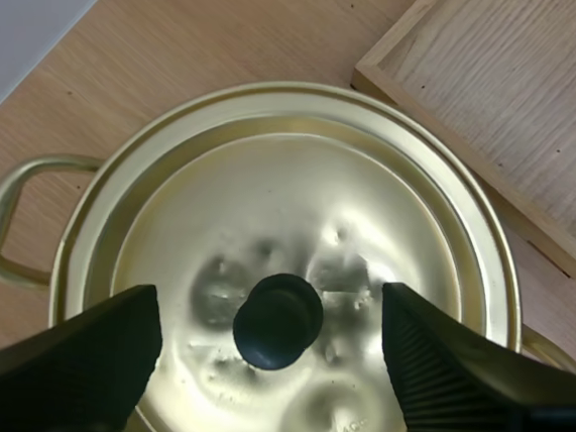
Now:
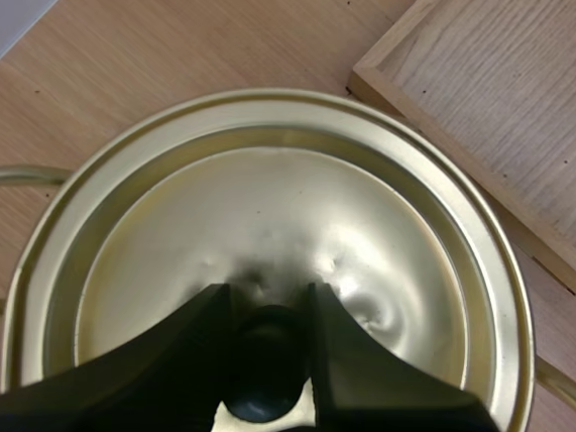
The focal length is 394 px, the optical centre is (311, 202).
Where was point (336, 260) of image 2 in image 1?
[340, 234]
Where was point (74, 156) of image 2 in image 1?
[101, 151]
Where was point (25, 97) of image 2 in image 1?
[58, 98]
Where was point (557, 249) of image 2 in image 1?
[549, 232]
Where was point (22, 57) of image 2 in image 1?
[56, 62]
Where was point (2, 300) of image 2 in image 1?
[47, 272]
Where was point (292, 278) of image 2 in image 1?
[300, 250]
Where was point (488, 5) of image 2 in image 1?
[483, 5]
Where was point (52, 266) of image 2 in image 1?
[89, 241]
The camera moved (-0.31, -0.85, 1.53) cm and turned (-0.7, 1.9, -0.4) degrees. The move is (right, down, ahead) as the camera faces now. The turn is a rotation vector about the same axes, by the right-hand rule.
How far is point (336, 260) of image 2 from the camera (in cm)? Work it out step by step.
Same point in image 1: (340, 234)
Lens distortion: small
Without the rotation = (340, 234) rotated by (0.7, -1.9, 0.4) degrees = (327, 229)
Shift in y = 229 - 260 = -31 px
Pixels from centre = 229 - 202 = 27 px
Depth = (focal length * move down - pixels from centre * move ahead) / shift = (394 * (-0.85) - 27 * 1.53) / (-31) = (-334.9 - 41.31) / (-31) = -376.21 / (-31) = 12.1 cm
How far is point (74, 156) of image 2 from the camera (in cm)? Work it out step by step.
Same point in image 1: (101, 151)
Lens distortion: small
Without the rotation = (101, 151) rotated by (0.7, -1.9, 0.4) degrees = (84, 144)
Shift in y = 144 - 156 = -12 px
Pixels from centre = 144 - 202 = -58 px
Depth = (focal length * move down - pixels from centre * move ahead) / shift = (394 * (-0.85) - (-58) * 1.53) / (-12) = (-334.9 - (-88.74)) / (-12) = -246.16 / (-12) = 20.5 cm
